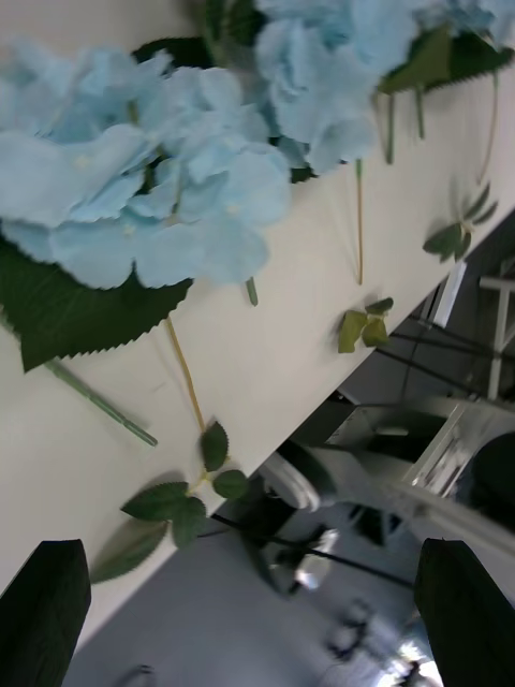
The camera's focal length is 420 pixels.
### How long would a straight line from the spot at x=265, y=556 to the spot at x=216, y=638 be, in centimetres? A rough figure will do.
Approx. 53 centimetres

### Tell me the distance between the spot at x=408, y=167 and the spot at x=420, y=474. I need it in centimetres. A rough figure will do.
Approx. 35 centimetres

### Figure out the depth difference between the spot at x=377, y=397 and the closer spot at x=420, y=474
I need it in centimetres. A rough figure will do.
Approx. 169 centimetres

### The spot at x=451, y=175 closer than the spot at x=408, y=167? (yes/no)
No

